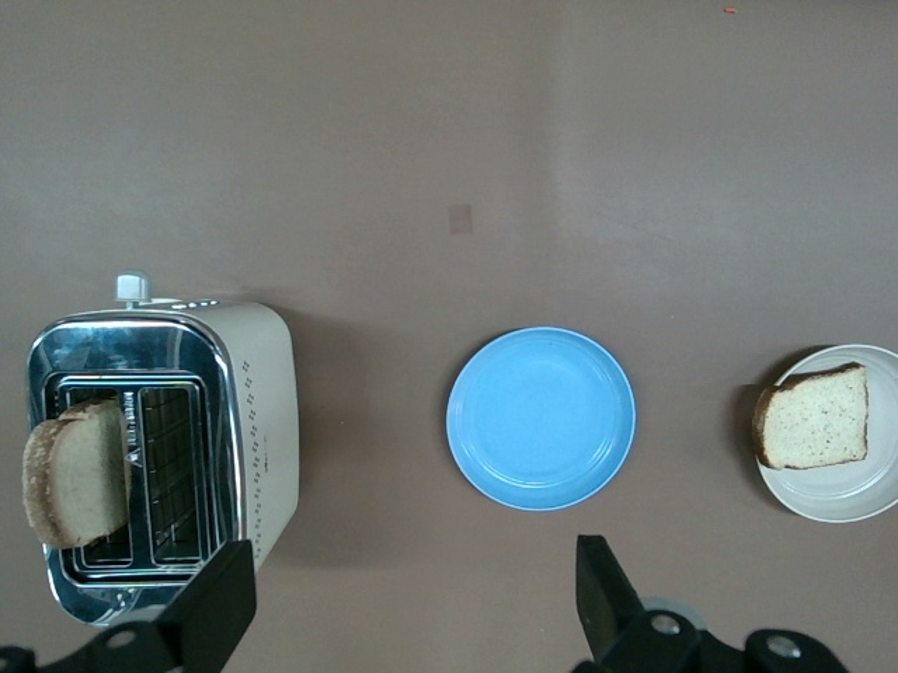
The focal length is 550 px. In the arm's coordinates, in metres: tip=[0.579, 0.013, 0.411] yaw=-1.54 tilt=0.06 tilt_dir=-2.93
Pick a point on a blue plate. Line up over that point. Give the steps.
Blue plate: at (540, 417)
Spot straight below the gripper: (439, 344)
Error right in the picture: about 0.107 m
Error up in the picture: about -0.079 m
Picture right, in the arm's axes = (cos(yaw), sin(yaw)) = (cos(-1.54), sin(-1.54)) = (0.031, -1.000)
Picture up, in the arm's axes = (-sin(yaw), cos(yaw)) = (1.000, 0.031)
Move = error right * picture right + error up * picture up = 0.107 * (0.031, -1.000) + (-0.079) * (1.000, 0.031) = (-0.076, -0.109) m
Goal = tip + move = (0.579, 0.013) + (-0.076, -0.109) = (0.503, -0.096) m
Length of the move = sqrt((-0.076)^2 + (-0.109)^2) = 0.133 m
Lined up to begin with (within 0.02 m)? 0.133 >= 0.02, so no
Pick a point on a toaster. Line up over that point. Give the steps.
Toaster: at (198, 375)
Spot straight below the gripper: (439, 344)
Error right in the picture: about -0.173 m
Error up in the picture: about 0.008 m (measured parallel to the ground, though from here the point appears below the landing spot)
Picture right, in the arm's axes = (cos(yaw), sin(yaw)) = (cos(-1.54), sin(-1.54)) = (0.031, -1.000)
Picture up, in the arm's axes = (-sin(yaw), cos(yaw)) = (1.000, 0.031)
Move = error right * picture right + error up * picture up = -0.173 * (0.031, -1.000) + 0.008 * (1.000, 0.031) = (0.003, 0.173) m
Goal = tip + move = (0.579, 0.013) + (0.003, 0.173) = (0.582, 0.186) m
Length of the move = sqrt(0.003^2 + 0.173^2) = 0.173 m
Lined up to begin with (within 0.02 m)? 0.173 >= 0.02, so no
